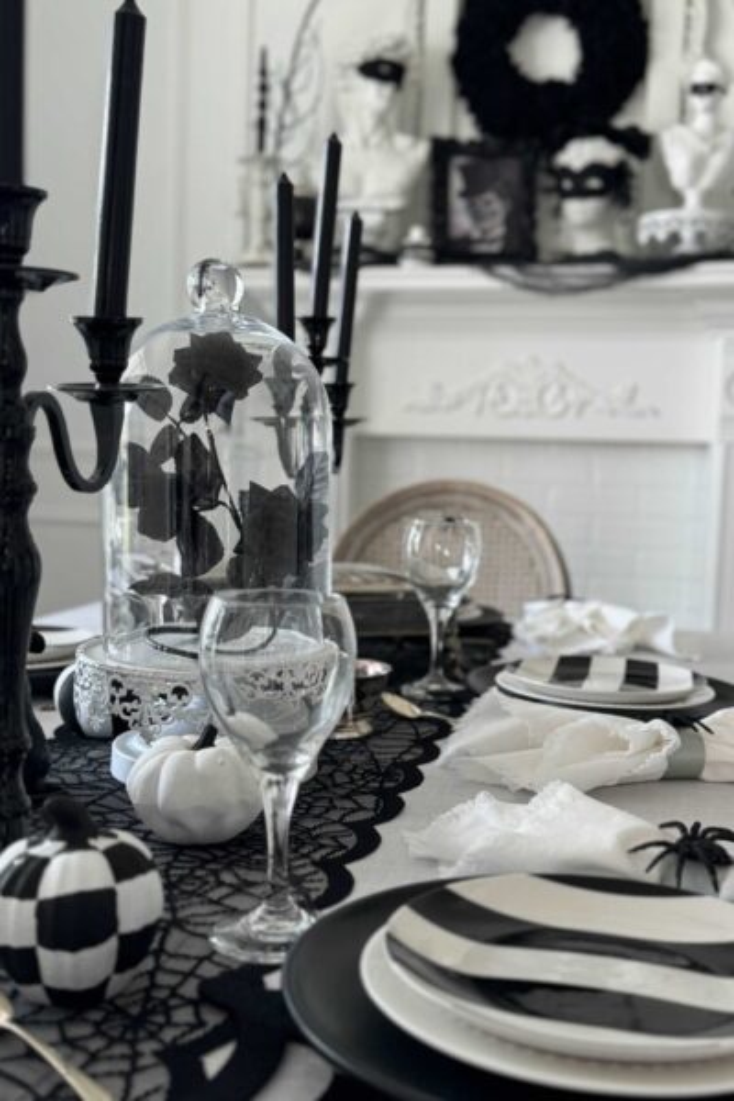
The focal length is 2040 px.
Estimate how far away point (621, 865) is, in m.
1.57
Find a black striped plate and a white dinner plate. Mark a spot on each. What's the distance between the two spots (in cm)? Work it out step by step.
Black striped plate: pixel (602, 679), depth ≈ 214.3 cm
White dinner plate: pixel (610, 705), depth ≈ 203.9 cm
Gap across the image ≈ 2.0 cm
Depth gap = 214.3 − 203.9 = 10.4 cm
Straight-line distance = √(gap across the image² + depth gap²) = √(2.0² + 10.4²) = 10.6 cm
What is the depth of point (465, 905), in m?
1.45
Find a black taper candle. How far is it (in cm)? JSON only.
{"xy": [325, 228], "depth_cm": 210.0}
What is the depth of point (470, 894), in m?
1.46
